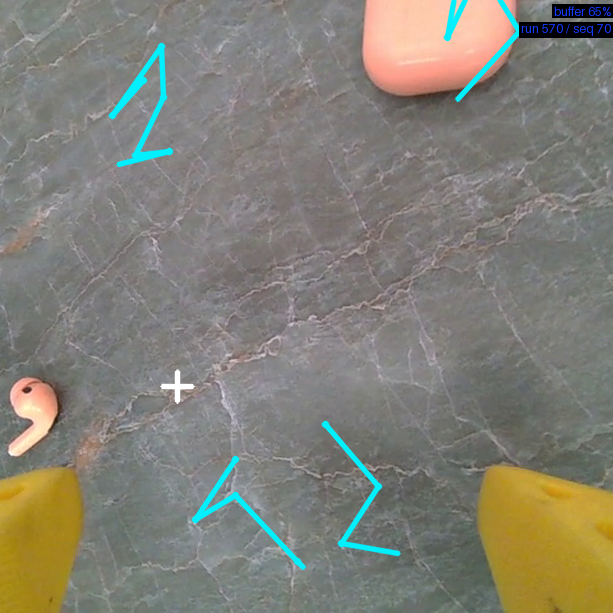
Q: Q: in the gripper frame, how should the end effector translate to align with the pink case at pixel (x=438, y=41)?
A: 0.047m right and 0.078m up.
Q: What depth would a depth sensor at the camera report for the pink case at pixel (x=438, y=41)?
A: About 0.147m.
